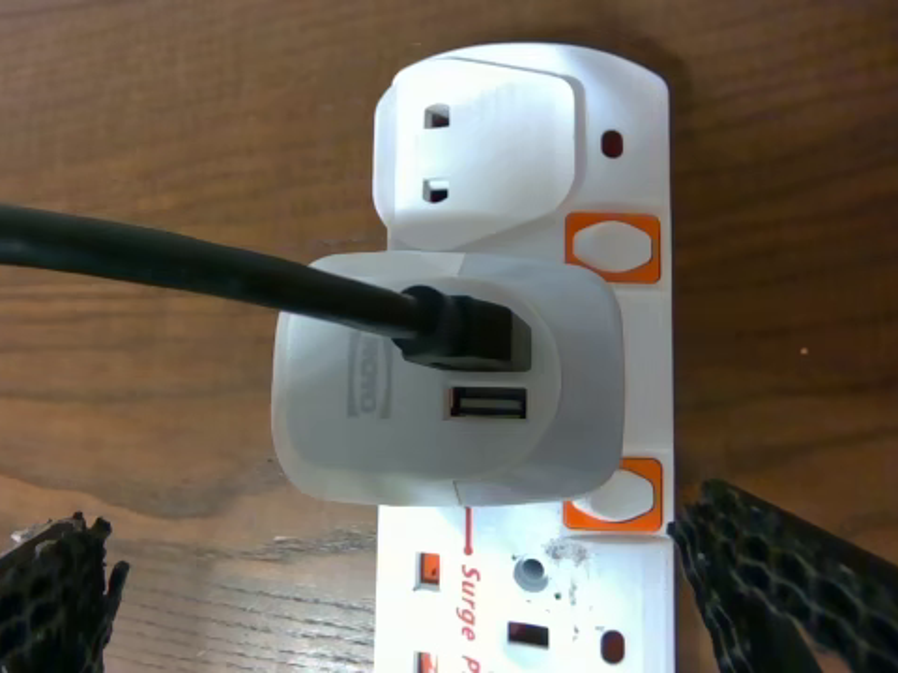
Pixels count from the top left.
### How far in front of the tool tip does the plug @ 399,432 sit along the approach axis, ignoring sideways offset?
roughly 21 mm

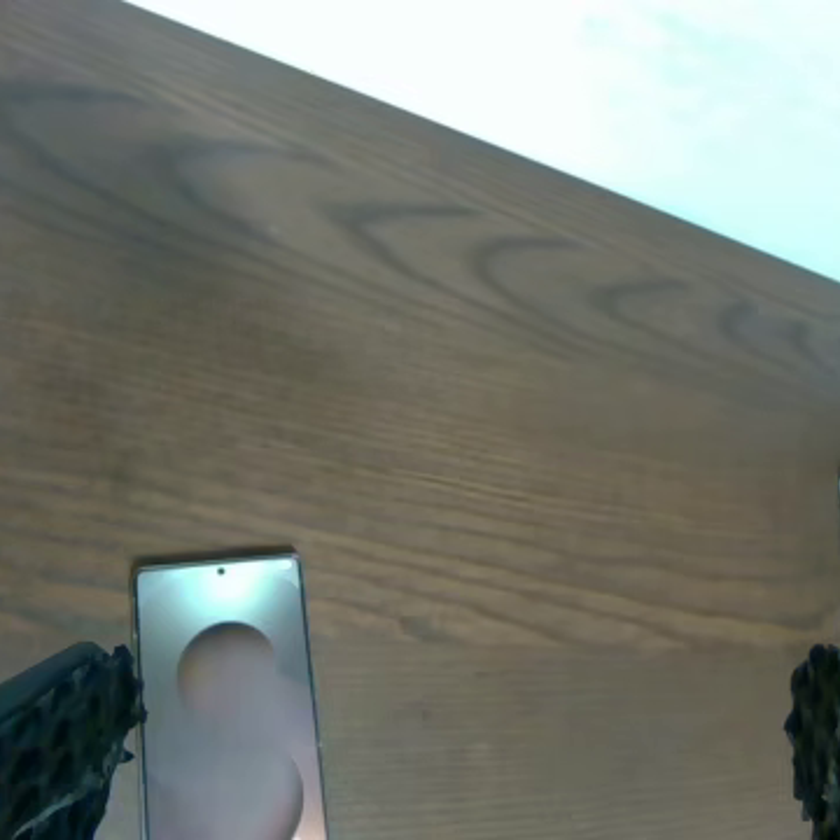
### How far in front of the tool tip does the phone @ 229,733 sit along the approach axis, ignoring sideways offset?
roughly 168 mm

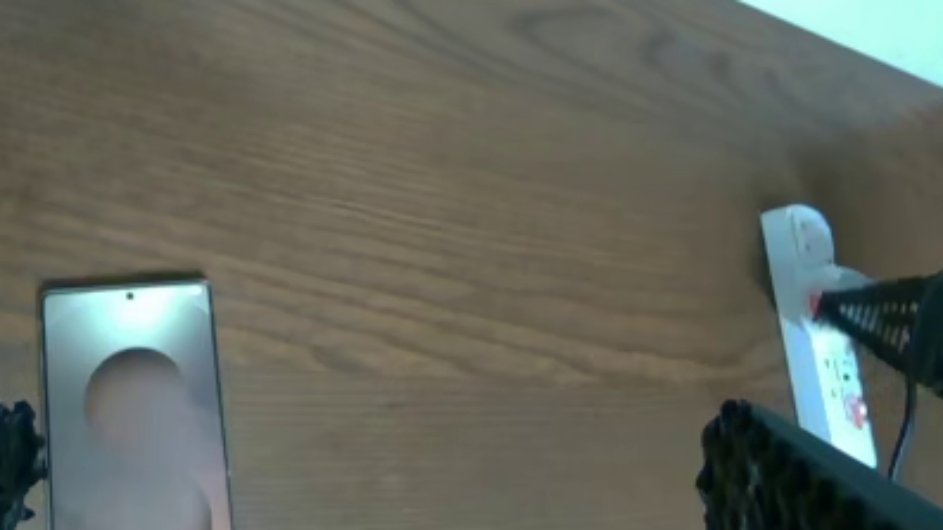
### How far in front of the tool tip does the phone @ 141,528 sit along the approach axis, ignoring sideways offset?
roughly 156 mm

